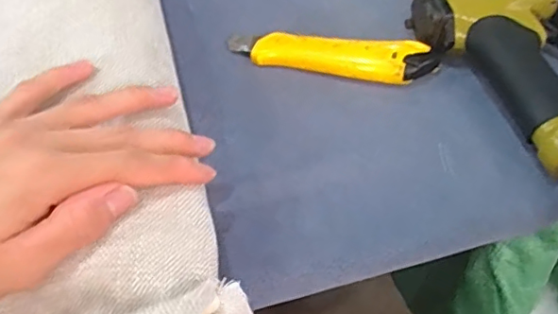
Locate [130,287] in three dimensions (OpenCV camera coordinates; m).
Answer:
(-0.072, 0.063, 0.268)

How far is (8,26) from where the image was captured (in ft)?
1.233

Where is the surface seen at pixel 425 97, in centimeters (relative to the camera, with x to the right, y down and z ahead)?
(10.5, -4.3, 39.6)

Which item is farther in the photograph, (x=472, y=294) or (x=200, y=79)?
(x=472, y=294)

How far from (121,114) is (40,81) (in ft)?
0.175

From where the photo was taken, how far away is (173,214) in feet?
0.955

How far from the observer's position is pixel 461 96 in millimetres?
397

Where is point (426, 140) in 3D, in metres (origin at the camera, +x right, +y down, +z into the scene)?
(0.100, -0.011, 0.374)

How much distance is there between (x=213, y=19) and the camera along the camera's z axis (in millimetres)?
471

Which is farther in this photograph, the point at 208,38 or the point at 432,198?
the point at 208,38

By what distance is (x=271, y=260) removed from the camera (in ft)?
1.084

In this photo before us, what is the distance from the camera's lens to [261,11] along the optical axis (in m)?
0.475

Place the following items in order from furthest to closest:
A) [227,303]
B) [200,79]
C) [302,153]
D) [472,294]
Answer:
[472,294]
[200,79]
[302,153]
[227,303]

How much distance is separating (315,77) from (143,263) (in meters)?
0.207

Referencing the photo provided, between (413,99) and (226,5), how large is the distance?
0.191 m

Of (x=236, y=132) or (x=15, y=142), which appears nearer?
(x=15, y=142)

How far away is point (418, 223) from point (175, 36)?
9.75 inches

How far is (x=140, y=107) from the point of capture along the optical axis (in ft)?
1.058

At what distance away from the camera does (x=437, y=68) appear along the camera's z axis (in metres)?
0.415

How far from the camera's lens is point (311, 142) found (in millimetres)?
383

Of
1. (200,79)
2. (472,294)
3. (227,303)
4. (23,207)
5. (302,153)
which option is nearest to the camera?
(23,207)

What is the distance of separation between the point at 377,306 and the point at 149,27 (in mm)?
859

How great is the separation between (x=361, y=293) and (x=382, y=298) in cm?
4.5
